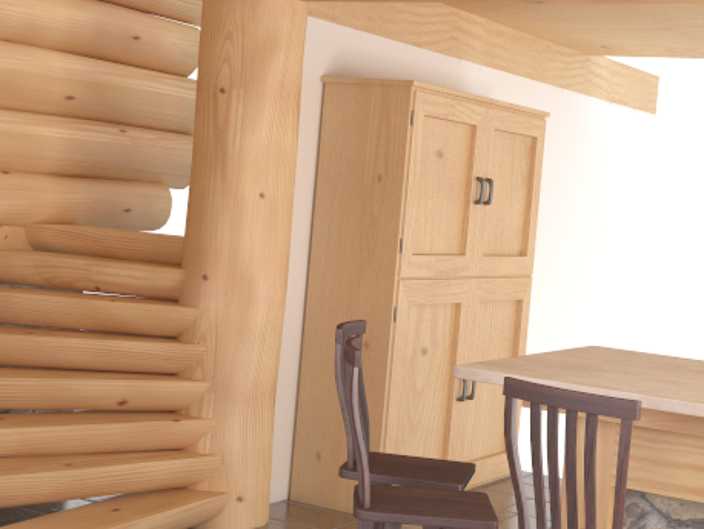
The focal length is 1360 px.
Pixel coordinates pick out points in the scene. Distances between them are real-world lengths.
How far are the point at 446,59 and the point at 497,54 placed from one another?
74 centimetres

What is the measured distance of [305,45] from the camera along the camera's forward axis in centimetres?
751

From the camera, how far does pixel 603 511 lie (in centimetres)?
417

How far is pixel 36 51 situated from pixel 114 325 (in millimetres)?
1627

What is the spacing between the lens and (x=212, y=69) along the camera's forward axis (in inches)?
275

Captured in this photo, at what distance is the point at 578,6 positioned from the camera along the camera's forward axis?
8.37m

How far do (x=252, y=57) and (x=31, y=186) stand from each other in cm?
151

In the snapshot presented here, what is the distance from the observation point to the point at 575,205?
36.1 ft

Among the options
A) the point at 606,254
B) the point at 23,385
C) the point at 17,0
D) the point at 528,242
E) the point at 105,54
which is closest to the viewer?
the point at 23,385

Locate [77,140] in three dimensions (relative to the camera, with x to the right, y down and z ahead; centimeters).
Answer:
(-155, -70, 776)

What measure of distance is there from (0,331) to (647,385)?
12.4 ft

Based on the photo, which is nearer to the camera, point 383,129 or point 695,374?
point 695,374

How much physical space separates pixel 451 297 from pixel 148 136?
209 cm

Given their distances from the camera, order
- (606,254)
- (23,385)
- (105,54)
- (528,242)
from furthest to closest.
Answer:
(606,254) → (528,242) → (105,54) → (23,385)

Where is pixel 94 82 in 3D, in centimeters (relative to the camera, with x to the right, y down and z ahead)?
(-147, -104, 783)

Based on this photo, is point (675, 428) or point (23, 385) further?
point (23, 385)

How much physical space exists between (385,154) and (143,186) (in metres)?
1.71

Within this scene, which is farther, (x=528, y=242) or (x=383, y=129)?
(x=528, y=242)

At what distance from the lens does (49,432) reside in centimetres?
644

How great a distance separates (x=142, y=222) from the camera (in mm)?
8361

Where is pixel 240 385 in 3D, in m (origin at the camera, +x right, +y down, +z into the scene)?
(-0.57, 0.62, 7.04)

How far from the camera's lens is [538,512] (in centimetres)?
357

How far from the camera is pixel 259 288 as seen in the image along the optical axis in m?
7.05
